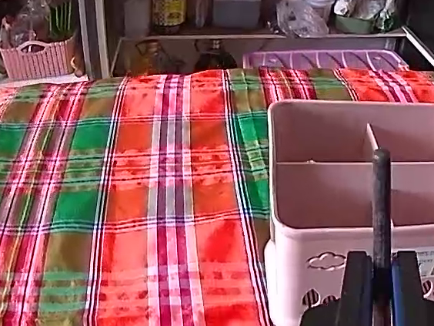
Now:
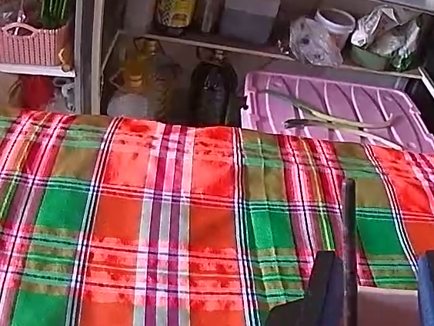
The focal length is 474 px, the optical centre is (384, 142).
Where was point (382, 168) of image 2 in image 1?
[348, 82]
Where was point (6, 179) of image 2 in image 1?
[44, 127]
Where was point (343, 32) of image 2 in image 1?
[325, 5]
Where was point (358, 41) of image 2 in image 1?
[340, 10]
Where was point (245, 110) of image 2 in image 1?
hidden
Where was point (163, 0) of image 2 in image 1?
[156, 3]
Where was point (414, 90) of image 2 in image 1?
[402, 48]
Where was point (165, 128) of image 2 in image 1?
[167, 76]
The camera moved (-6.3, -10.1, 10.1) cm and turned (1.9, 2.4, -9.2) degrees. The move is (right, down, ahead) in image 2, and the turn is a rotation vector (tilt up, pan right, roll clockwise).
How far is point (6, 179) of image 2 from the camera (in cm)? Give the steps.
Match in image 1: (44, 127)
Lens distortion: too large to triangulate
Depth by eye ≈ 32.4 cm
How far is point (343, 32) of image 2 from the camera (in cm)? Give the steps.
Match in image 1: (325, 5)
Lens distortion: too large to triangulate
Depth by eye ≈ 144.1 cm
